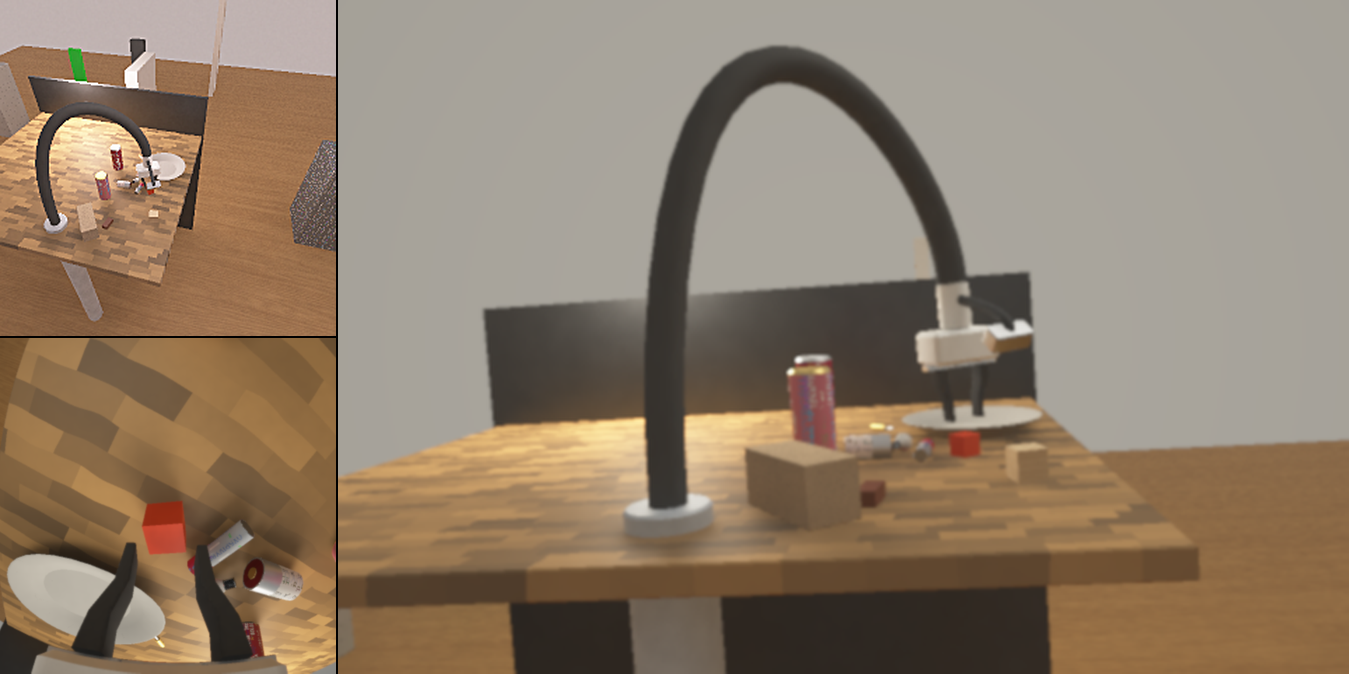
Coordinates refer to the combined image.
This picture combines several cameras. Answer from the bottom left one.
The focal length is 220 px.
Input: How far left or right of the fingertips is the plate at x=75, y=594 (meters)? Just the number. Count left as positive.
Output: 0.117
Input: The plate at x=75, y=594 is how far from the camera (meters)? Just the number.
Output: 0.262
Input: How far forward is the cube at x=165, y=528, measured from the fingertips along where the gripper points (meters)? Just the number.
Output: 0.021
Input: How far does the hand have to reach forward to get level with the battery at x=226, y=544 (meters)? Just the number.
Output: 0.032
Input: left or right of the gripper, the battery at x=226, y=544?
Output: right
